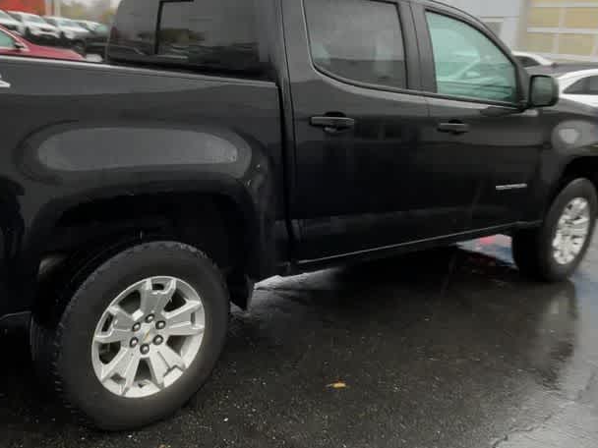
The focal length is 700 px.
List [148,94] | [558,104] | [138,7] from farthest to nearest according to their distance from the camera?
[558,104] → [138,7] → [148,94]

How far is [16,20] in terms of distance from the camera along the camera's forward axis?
108 ft

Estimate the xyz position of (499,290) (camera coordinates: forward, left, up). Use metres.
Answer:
(5.38, -1.50, -0.50)

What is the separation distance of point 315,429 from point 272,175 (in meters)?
1.22

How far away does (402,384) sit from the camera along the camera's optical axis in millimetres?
3799

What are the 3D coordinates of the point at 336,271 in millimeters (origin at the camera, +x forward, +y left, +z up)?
(5595, -287, -381)

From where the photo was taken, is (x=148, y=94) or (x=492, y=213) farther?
(x=492, y=213)

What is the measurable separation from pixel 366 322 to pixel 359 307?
0.90 feet

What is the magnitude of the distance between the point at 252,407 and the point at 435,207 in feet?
5.64

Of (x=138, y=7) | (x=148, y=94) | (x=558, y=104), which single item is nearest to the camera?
(x=148, y=94)

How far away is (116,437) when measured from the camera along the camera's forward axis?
3080mm

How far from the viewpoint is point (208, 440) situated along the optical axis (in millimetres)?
3128

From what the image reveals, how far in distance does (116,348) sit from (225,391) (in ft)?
2.46

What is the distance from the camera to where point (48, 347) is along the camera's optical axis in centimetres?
276

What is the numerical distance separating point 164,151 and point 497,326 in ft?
9.07

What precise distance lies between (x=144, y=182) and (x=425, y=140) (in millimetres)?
1891

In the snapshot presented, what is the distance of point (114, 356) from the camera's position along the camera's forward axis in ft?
9.90

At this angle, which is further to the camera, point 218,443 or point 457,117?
point 457,117

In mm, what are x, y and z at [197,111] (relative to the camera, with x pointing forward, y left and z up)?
(2988, 447, 487)

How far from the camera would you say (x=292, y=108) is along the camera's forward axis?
11.1 ft

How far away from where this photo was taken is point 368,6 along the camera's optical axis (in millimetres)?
3948

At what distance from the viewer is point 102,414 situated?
2951 millimetres

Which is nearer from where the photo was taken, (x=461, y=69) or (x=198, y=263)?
(x=198, y=263)
